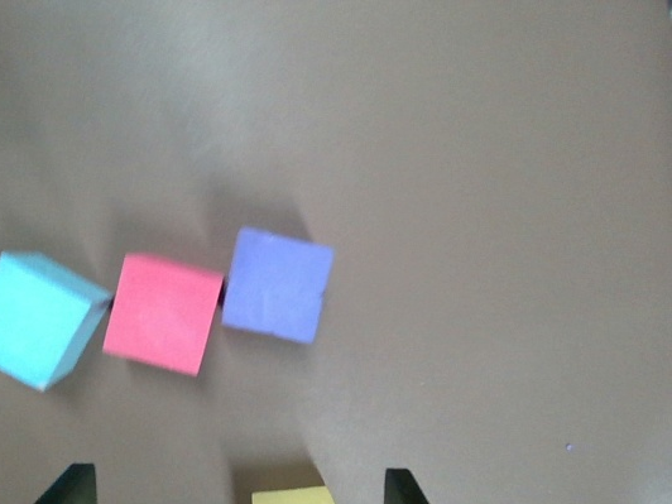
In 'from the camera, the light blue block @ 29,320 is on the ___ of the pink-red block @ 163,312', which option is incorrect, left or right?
right
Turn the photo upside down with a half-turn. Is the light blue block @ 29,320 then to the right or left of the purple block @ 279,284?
right
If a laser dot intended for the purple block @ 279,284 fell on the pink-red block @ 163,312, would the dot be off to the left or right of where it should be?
left
